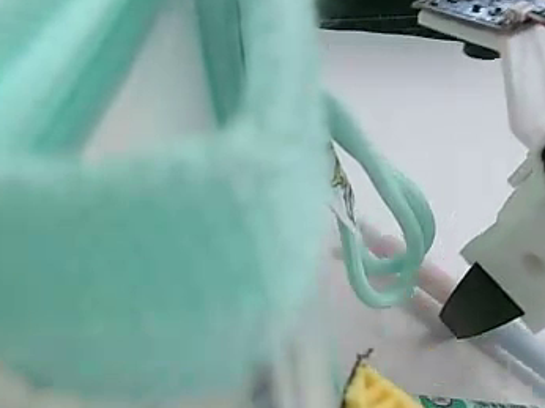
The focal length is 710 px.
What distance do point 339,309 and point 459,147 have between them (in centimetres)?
15.3

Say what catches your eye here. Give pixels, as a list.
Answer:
- pouch (111,227)

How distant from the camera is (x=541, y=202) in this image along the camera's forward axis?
270mm

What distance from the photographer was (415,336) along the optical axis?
316mm

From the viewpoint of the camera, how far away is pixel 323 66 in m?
0.469

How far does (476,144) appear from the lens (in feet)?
1.421

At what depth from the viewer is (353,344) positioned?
0.307m

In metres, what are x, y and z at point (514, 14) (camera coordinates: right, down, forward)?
(0.097, -0.075, 0.306)

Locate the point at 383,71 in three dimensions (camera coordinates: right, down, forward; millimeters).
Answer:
(71, -84, 476)

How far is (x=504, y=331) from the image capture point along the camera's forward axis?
31.8cm

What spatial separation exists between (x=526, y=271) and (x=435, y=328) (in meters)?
0.057

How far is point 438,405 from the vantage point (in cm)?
27.4

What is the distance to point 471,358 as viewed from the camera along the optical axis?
0.314m
